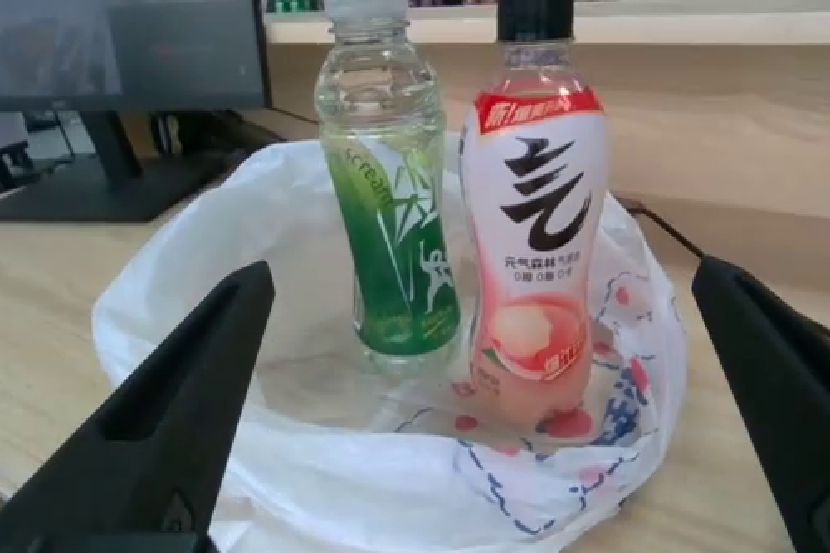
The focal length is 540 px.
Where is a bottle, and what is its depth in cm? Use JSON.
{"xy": [533, 138], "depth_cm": 21.4}
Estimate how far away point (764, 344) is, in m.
0.093
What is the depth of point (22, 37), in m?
0.585
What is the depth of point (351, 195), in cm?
28.5
